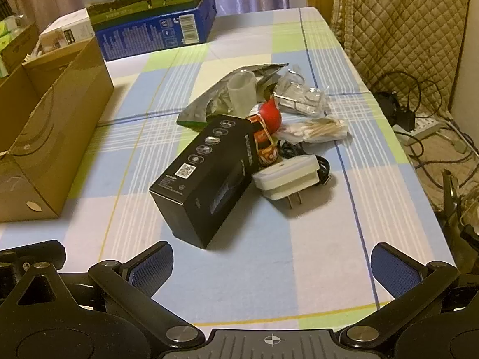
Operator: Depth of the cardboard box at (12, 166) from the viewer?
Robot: ~27.5 centimetres.
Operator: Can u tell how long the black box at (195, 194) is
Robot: ~14.1 centimetres.
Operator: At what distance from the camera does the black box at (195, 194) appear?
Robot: ~27.2 centimetres.
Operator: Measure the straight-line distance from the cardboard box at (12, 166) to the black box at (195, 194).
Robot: ~24.4 centimetres.
